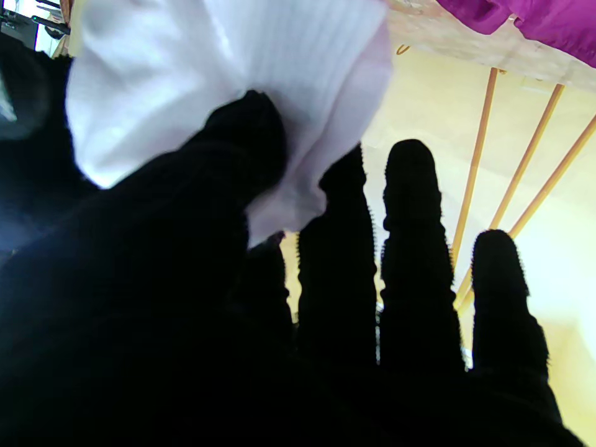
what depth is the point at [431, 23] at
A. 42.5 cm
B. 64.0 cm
A
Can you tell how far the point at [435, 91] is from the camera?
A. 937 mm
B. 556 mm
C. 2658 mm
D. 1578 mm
B
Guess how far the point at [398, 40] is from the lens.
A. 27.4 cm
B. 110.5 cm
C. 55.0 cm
C
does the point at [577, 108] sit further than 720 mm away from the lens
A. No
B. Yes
A
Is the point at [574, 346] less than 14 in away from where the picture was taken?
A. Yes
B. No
B
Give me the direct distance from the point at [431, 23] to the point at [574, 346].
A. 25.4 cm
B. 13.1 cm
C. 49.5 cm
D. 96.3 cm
C
